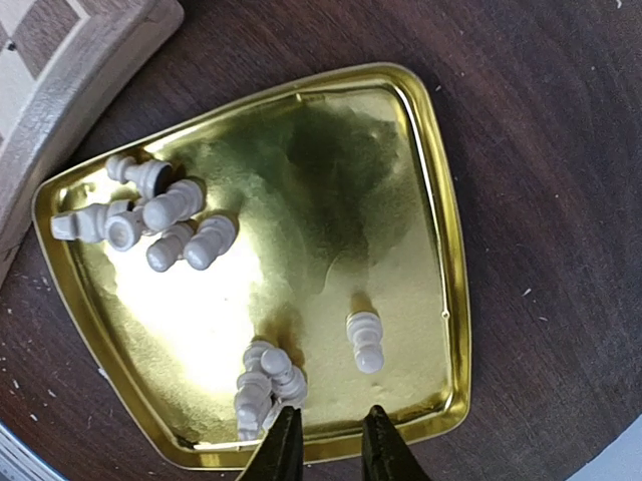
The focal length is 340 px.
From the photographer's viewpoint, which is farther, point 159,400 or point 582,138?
point 159,400

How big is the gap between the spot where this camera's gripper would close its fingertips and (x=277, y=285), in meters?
0.064

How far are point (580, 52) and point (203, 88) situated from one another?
0.576 feet

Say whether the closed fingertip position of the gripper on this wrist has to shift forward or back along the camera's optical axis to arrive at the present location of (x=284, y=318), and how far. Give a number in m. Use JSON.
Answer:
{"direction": "forward", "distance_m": 0.054}

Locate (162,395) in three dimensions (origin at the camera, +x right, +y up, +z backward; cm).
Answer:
(-9.0, -8.6, -15.8)

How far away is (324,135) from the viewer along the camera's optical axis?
0.125 meters

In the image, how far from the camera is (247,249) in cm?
13.7

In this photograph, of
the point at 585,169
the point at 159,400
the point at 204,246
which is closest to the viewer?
the point at 204,246

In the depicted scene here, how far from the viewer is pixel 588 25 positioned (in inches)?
4.43

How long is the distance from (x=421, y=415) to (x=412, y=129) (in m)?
0.144

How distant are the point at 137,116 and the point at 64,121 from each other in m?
0.033

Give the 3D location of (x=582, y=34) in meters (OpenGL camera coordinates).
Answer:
(0.127, 0.101, -0.114)

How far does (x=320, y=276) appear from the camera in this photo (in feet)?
0.463

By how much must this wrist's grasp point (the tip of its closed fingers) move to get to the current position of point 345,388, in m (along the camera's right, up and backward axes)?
(0.008, -0.020, -0.066)

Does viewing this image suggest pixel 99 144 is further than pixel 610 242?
No

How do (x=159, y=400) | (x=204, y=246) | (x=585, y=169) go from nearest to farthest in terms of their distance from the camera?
1. (x=204, y=246)
2. (x=585, y=169)
3. (x=159, y=400)

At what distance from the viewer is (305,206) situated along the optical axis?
133mm

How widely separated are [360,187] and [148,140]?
0.276 ft

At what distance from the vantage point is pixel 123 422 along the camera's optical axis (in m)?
0.166

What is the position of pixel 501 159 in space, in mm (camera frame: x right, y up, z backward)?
(75, 34, -131)

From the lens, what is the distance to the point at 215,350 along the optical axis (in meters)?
0.150

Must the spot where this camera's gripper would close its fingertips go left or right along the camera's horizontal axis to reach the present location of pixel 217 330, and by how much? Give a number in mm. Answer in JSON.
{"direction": "left", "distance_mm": 52}

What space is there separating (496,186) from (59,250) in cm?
20.1

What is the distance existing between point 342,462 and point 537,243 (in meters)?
0.167

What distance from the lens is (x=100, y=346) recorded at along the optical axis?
0.458ft

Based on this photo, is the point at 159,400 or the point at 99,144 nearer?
the point at 99,144

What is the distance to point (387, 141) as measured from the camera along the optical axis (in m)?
0.127
